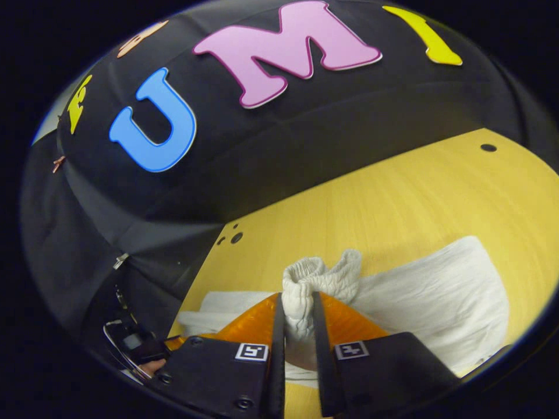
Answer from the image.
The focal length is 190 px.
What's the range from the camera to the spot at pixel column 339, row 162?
I'd estimate 0.505 m.

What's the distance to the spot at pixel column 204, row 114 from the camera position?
It's about 0.406 m away.

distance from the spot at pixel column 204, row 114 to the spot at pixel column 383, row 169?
Close to 0.509 m.

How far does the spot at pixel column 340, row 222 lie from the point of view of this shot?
That's 0.376 m.

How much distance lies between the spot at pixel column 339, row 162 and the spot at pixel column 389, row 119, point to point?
The distance is about 0.212 m.

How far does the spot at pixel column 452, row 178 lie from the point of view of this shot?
0.264 m or so.

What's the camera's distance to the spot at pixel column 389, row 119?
The camera is 0.388 m from the spot at pixel column 389, row 119.

